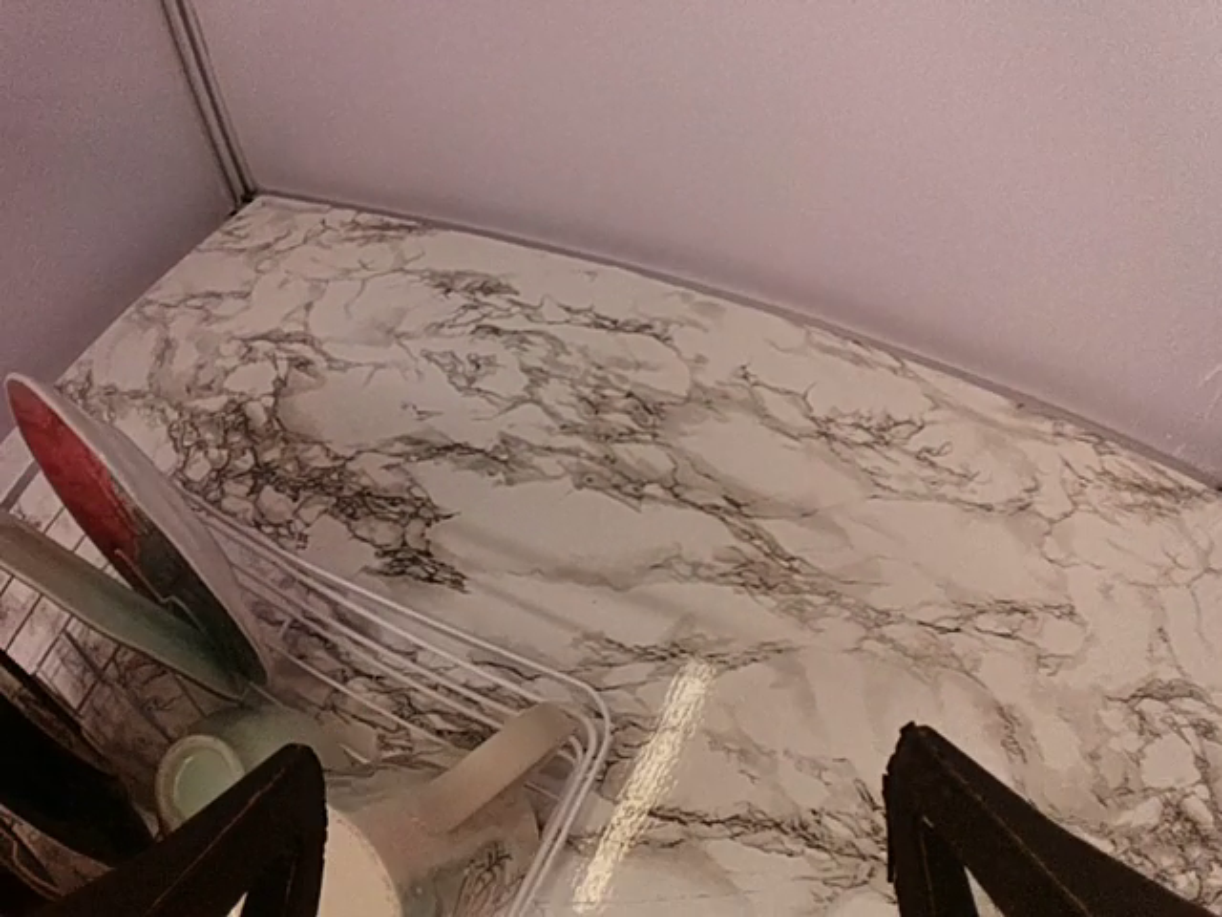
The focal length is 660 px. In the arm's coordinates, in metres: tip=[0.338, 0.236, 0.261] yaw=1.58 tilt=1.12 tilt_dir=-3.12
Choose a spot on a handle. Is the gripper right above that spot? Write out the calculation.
Handle: pixel (531, 736)
Where the gripper would land: (619, 862)
Error right in the image ≈ -0.030 m
Error up in the image ≈ 0.043 m
Image right, in the arm's axes = (cos(yaw), sin(yaw)) = (cos(1.58), sin(1.58)) = (-0.009, 1.000)
Image up, in the arm's axes = (-sin(yaw), cos(yaw)) = (-1.000, -0.009)
Move = error right × image right + error up × image up = -0.030 × (-0.009, 1.000) + 0.043 × (-1.000, -0.009) = (-0.043, -0.030) m
New position = tip + move = (0.338, 0.236) + (-0.043, -0.030) = (0.295, 0.206) m
Distance to move = √((-0.043)² + (-0.030)²) = 0.052 m
Lined up (within 0.02 m)? 0.052 ≥ 0.02, so no
